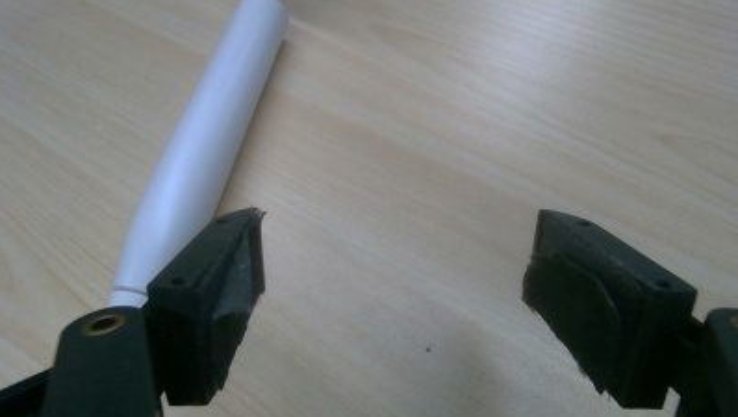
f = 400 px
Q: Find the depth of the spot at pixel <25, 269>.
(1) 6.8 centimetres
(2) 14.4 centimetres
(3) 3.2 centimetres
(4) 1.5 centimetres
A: (2) 14.4 centimetres
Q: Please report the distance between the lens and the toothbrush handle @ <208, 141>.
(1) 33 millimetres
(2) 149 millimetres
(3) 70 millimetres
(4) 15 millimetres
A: (2) 149 millimetres
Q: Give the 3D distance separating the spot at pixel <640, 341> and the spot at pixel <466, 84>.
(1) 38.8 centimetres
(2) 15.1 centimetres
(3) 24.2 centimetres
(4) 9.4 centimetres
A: (2) 15.1 centimetres
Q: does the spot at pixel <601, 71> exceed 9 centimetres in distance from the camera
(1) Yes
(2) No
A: (1) Yes
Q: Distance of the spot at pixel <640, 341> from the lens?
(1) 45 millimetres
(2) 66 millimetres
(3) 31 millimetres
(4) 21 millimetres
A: (2) 66 millimetres
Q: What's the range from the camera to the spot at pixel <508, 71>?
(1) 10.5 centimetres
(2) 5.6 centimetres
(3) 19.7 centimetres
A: (3) 19.7 centimetres
